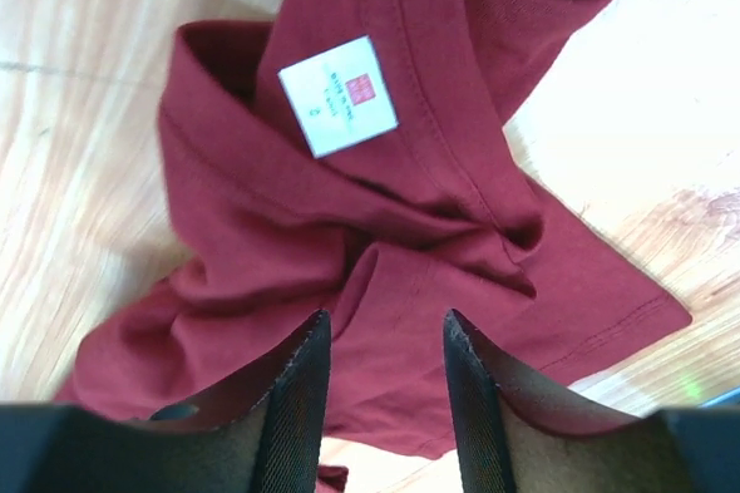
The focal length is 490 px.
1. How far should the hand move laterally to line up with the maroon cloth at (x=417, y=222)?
1.0 cm right
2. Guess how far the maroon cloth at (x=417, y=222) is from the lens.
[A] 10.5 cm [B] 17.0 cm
B
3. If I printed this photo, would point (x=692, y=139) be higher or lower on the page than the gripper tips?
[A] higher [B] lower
A
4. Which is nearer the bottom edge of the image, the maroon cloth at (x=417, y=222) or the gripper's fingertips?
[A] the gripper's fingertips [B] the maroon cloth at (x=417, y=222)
A
